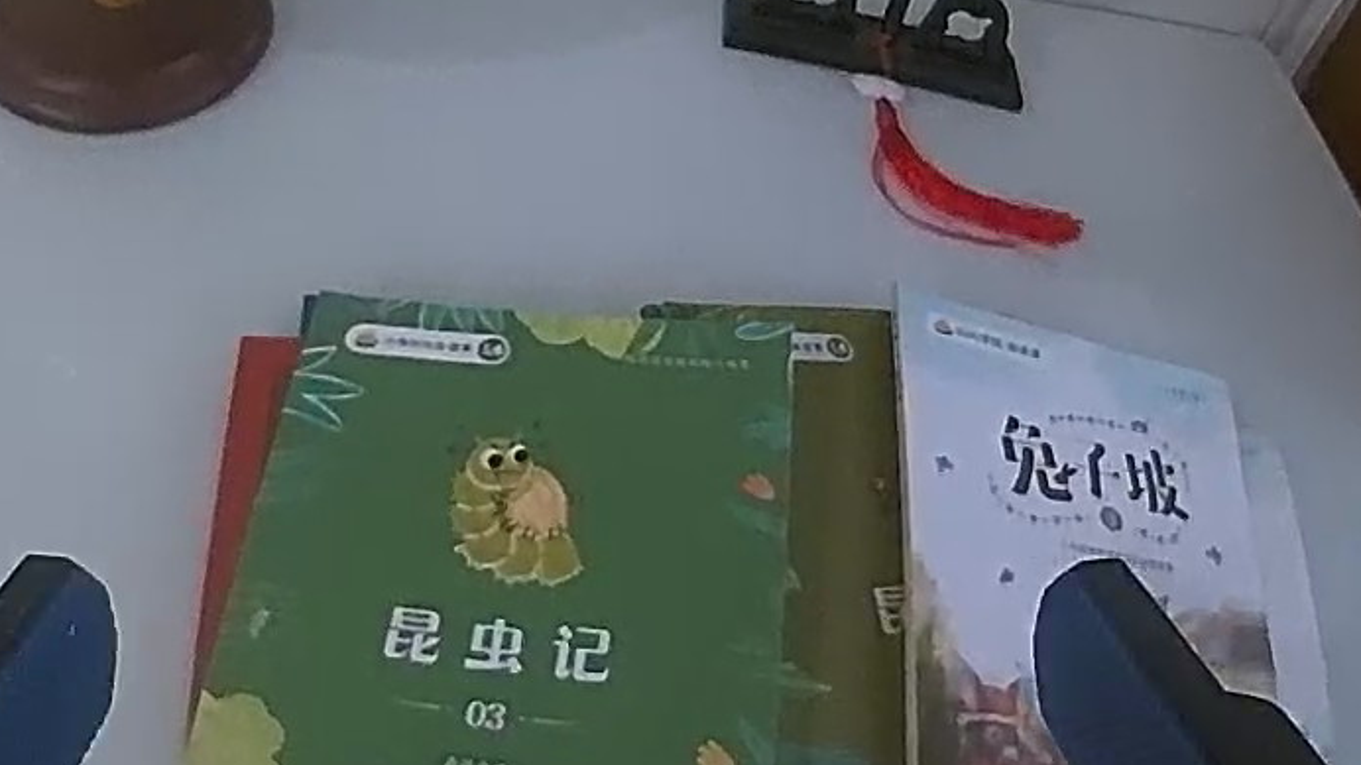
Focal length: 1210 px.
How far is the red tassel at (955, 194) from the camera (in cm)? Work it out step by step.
Physical size ≈ 9.3 cm
Endpoints: (874, 143), (1042, 249)
Size in the image = √((1042 - 874)² + (249 - 143)²) = 199 px
Distance from the camera = focal length · physical size / size in the image = 1210 · 9.3 / 199 = 56.5 cm
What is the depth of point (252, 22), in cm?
52.5
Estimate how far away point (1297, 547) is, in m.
0.422
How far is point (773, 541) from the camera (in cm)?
35.4
